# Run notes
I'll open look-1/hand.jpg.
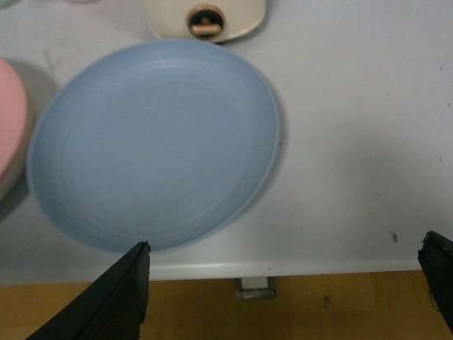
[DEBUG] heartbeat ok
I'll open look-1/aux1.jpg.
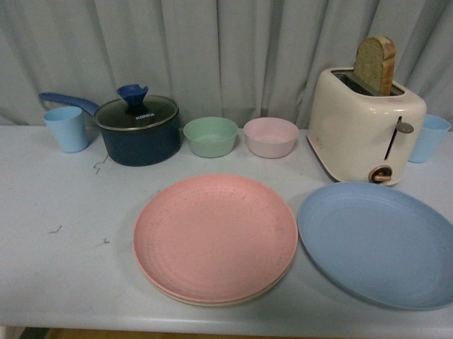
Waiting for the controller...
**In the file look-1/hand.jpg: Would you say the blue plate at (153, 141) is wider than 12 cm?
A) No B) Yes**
B) Yes

